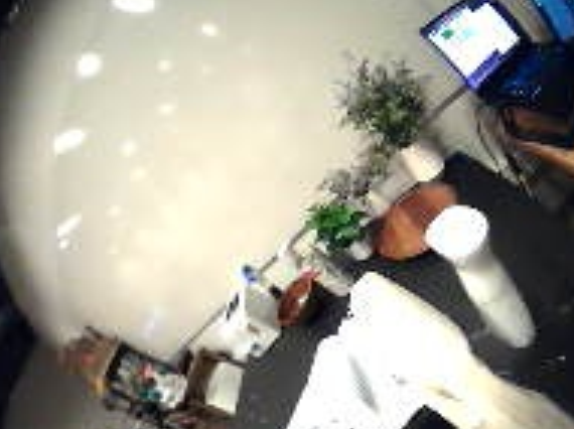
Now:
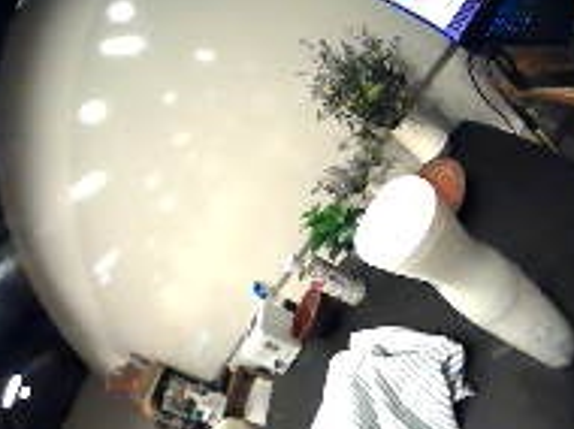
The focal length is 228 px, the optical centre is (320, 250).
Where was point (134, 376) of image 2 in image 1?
[88, 350]
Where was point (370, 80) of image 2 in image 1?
[397, 104]
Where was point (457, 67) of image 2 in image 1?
[463, 106]
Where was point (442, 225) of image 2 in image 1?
[487, 237]
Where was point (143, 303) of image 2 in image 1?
[110, 273]
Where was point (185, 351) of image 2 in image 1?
[145, 329]
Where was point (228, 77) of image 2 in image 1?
[258, 62]
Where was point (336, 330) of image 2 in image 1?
[317, 320]
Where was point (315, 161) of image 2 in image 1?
[322, 161]
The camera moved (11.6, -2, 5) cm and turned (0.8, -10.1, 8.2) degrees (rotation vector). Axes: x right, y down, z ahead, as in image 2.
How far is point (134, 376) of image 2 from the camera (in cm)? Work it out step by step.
Match in image 1: (88, 350)
Lens distortion: too large to triangulate
Depth by eye ≈ 173.4 cm
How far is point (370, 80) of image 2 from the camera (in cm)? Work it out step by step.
Match in image 1: (397, 104)
Lens distortion: too large to triangulate
Depth by eye ≈ 42.6 cm
